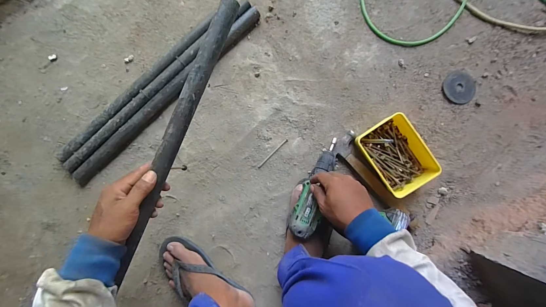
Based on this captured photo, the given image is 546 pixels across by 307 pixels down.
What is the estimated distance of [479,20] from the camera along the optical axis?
62.5cm

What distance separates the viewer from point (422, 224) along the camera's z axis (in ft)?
1.990

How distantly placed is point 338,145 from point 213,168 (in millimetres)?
304

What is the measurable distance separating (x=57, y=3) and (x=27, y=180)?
0.464m

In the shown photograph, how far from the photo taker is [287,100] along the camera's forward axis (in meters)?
0.648

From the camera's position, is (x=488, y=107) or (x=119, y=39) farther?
(x=119, y=39)

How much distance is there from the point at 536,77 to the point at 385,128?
0.382m

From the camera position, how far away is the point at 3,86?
0.675 meters

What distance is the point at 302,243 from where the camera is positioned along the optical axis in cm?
54.5

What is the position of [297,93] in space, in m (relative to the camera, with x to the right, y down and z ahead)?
(0.060, -0.148, 0.647)

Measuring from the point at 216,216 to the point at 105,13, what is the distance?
0.600 meters

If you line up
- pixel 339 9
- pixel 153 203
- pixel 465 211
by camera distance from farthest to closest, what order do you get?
pixel 339 9 → pixel 465 211 → pixel 153 203

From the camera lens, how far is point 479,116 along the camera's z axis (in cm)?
61.1

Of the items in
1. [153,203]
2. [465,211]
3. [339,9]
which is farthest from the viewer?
[339,9]

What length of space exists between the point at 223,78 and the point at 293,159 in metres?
0.272

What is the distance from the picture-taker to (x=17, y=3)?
2.258 feet

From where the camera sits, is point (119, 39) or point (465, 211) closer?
point (465, 211)

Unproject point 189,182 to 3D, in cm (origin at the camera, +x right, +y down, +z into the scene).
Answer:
(-20.3, 7.1, 63.7)

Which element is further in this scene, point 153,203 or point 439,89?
point 439,89

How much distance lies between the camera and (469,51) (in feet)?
2.032

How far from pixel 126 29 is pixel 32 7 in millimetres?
260

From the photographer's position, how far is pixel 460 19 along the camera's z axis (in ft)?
2.059

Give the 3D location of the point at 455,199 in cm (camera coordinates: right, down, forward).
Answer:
(42.2, 10.6, 60.3)
